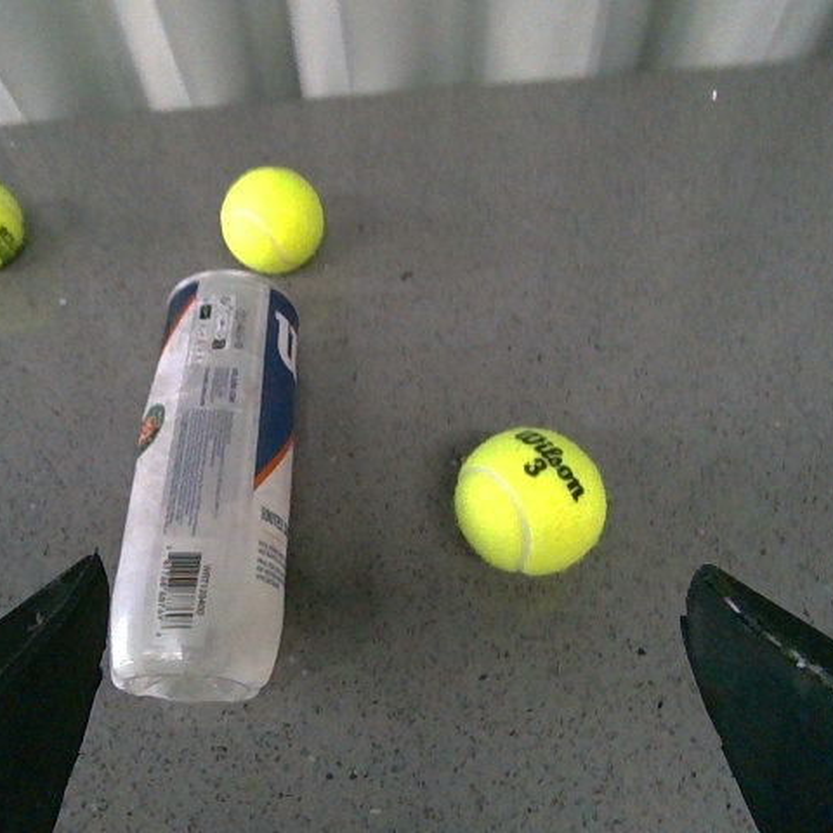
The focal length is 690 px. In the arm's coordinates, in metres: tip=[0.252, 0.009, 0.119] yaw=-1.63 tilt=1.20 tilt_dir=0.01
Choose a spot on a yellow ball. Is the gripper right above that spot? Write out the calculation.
Yellow ball: at (530, 490)
Going straight down, the gripper lands at: (429, 829)
Gap right in the image ≈ 0.052 m
Gap up in the image ≈ 0.113 m
Image right, in the arm's axes = (cos(yaw), sin(yaw)) = (cos(-1.63), sin(-1.63)) = (-0.059, -0.998)
Image up, in the arm's axes = (-sin(yaw), cos(yaw)) = (0.998, -0.059)
Move = gap right × image right + gap up × image up = 0.052 × (-0.059, -0.998) + 0.113 × (0.998, -0.059) = (0.110, -0.059) m
Target = tip + move = (0.252, 0.009) + (0.110, -0.059) = (0.362, -0.050) m
Length of the move = √(0.110² + (-0.059)²) = 0.125 m
Lined up (within 0.02 m)? 0.125 ≥ 0.02, so no
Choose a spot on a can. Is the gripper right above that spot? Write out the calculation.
Can: at (198, 594)
Going straight down, the gripper lands at: (429, 829)
Gap right in the image ≈ -0.081 m
Gap up in the image ≈ 0.070 m
Image right, in the arm's axes = (cos(yaw), sin(yaw)) = (cos(-1.63), sin(-1.63)) = (-0.059, -0.998)
Image up, in the arm's axes = (-sin(yaw), cos(yaw)) = (0.998, -0.059)
Move = gap right × image right + gap up × image up = -0.081 × (-0.059, -0.998) + 0.070 × (0.998, -0.059) = (0.075, 0.077) m
Target = tip + move = (0.252, 0.009) + (0.075, 0.077) = (0.327, 0.086) m
Length of the move = √(0.075² + 0.077²) = 0.107 m
Lined up (within 0.02 m)? 0.107 ≥ 0.02, so no
